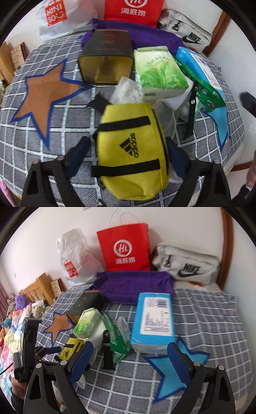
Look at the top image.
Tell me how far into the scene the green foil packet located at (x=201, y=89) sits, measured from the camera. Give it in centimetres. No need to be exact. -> It's roughly 12 centimetres from the lens.
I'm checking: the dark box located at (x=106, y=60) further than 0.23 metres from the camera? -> No.
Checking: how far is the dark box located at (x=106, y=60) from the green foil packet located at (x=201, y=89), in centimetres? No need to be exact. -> My estimate is 15 centimetres.
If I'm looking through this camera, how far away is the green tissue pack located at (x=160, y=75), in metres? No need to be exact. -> Somewhere near 0.09 metres.
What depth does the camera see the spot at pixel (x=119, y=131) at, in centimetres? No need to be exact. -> That's 10 centimetres.
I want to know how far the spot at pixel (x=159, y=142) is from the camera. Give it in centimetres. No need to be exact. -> The spot at pixel (x=159, y=142) sits about 9 centimetres away.
